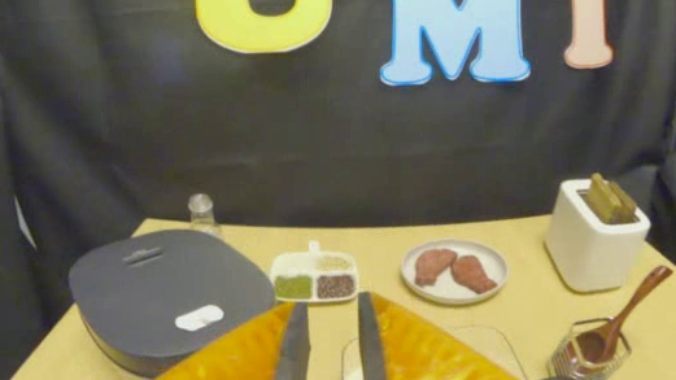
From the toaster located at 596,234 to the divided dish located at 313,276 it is 528 mm.
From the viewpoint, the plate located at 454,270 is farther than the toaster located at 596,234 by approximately 181 mm.
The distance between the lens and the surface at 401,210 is 1046 mm.
